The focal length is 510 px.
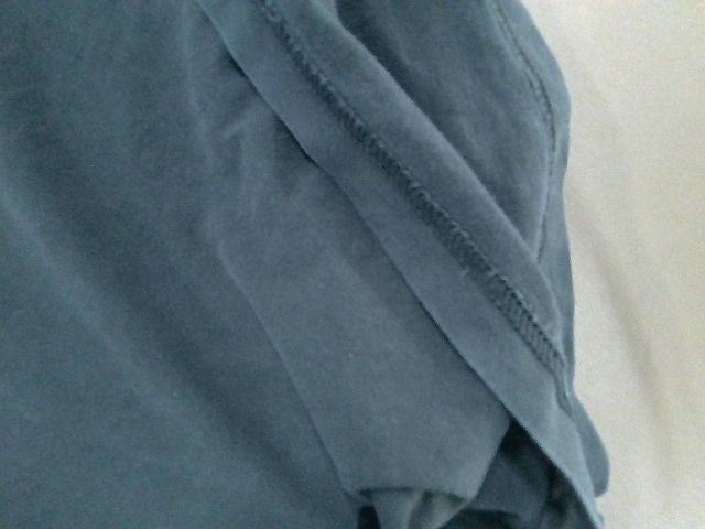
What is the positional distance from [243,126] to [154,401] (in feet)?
0.324

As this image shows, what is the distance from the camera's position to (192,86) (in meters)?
0.175

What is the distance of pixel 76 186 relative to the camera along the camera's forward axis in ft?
0.587

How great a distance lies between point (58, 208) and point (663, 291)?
209 mm

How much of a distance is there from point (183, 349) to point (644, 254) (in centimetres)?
16.0

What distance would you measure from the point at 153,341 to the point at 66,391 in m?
0.038

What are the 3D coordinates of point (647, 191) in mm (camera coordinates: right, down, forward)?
(97, -24, 169)

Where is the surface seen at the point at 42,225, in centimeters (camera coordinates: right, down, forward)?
(-10.9, -1.3, 17.7)

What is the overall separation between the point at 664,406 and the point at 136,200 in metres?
0.196

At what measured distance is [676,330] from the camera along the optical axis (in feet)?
0.564

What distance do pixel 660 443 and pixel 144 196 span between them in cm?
19.8

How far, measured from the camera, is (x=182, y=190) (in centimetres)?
17.7

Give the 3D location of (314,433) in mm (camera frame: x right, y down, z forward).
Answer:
(-13, 56, 167)

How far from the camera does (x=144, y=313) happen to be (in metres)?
0.177

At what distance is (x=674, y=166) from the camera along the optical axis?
0.168m

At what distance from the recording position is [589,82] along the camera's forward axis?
0.167 meters

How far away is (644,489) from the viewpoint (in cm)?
17.6

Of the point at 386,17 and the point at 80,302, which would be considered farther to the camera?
the point at 80,302

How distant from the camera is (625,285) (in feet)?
0.561
